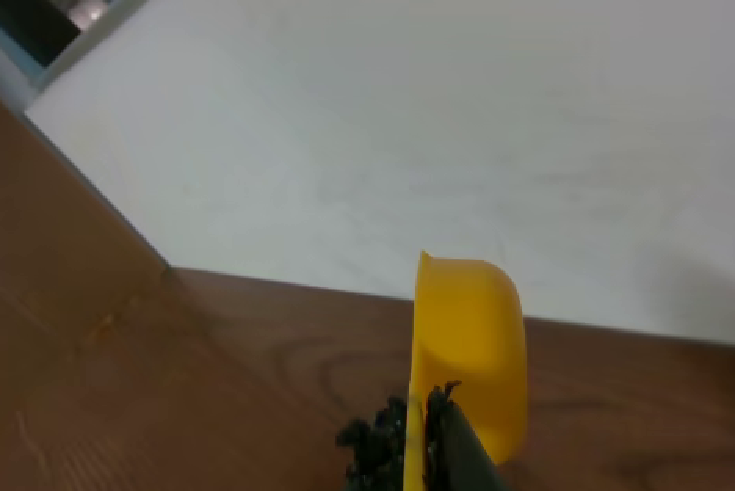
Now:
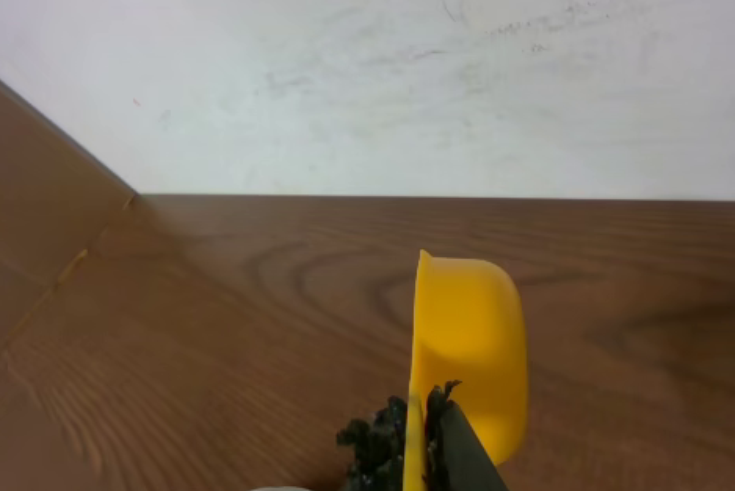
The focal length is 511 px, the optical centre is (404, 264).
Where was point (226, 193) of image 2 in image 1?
[257, 277]
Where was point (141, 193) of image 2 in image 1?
[174, 266]
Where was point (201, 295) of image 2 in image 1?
[224, 378]
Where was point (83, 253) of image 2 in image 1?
[110, 319]
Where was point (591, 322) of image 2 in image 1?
[613, 455]
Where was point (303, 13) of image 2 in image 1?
[359, 141]
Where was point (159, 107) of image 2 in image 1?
[207, 196]
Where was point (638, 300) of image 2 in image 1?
[659, 437]
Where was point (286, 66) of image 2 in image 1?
[335, 180]
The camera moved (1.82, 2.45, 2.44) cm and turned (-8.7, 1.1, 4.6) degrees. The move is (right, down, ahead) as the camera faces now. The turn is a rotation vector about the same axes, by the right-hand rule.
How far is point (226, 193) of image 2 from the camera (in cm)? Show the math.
Same point in image 1: (257, 277)
Lens distortion: small
With the camera's turn undone = (257, 277) rotated by (8.7, -1.1, -4.6) degrees = (244, 211)
Disparity in x = 244 - 226 = 18 px
Pixels from centre = 244 - 404 = -160 px
Depth = (focal length · move right - pixels from centre · move ahead) / disparity = (511 · 1.82 - (-160) · 2.44) / 18 = (930.02 - (-390.4)) / 18 = 1320.42 / 18 = 73.4 cm
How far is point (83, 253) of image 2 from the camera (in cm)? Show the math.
Same point in image 1: (110, 319)
Lens distortion: small
With the camera's turn undone = (110, 319) rotated by (8.7, -1.1, -4.6) degrees = (102, 265)
Disparity in x = 102 - 83 = 19 px
Pixels from centre = 102 - 404 = -302 px
Depth = (focal length · move right - pixels from centre · move ahead) / disparity = (511 · 1.82 - (-302) · 2.44) / 19 = (930.02 - (-736.88)) / 19 = 1666.9 / 19 = 87.7 cm
